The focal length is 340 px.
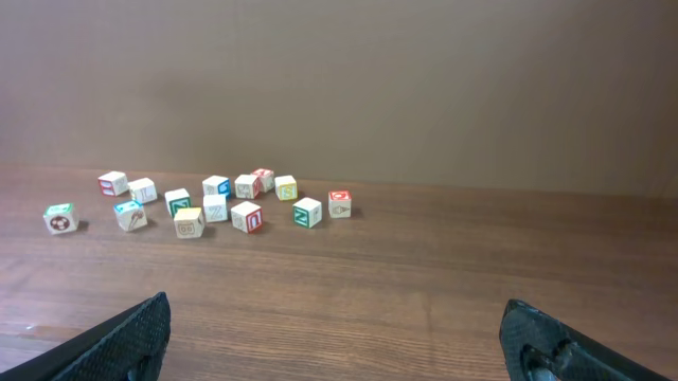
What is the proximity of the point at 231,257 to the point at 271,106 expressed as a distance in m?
0.284

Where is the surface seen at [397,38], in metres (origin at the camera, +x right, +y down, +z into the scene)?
(0.096, -0.232, 0.527)

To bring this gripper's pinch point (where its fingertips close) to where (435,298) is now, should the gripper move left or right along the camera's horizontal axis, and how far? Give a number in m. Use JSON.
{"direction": "right", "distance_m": 0.107}

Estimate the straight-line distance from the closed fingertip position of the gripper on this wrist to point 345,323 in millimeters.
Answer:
255

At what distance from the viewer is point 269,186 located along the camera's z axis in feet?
1.937

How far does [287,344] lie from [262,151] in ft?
1.292

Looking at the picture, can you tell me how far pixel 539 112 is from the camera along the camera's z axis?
556mm

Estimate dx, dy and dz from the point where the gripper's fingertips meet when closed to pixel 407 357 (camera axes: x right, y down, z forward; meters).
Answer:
(0.063, 0.112, 0.204)

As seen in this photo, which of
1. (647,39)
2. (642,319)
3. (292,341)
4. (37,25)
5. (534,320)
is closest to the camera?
(534,320)

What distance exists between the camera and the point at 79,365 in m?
0.062

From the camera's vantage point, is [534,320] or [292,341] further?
[292,341]

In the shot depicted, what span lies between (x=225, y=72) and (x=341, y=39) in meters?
0.201

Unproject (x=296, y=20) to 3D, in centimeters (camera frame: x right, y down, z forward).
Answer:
(-6.1, -26.1, 52.8)

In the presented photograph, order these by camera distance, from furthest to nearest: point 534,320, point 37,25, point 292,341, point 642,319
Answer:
point 37,25, point 642,319, point 292,341, point 534,320

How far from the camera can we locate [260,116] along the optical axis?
601mm

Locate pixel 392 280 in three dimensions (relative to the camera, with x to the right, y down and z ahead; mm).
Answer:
(64, 104, 389)

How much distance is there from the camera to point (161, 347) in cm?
9.1

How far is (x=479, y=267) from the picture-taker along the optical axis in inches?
16.31

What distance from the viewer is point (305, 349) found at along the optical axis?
30.4 centimetres

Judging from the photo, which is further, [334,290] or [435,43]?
[435,43]

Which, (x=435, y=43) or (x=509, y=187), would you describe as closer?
(x=435, y=43)

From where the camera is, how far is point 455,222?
0.507m

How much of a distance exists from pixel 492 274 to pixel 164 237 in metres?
0.418

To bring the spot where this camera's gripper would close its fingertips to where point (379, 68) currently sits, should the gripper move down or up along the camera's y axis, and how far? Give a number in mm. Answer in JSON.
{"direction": "up", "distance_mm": 229}

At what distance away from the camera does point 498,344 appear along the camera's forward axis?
312 millimetres

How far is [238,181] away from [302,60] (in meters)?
0.220

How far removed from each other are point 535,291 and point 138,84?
0.673 meters
